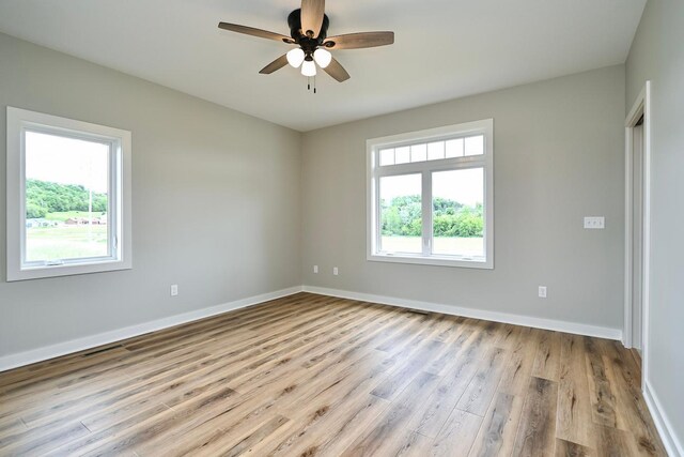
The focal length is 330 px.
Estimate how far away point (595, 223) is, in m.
3.40
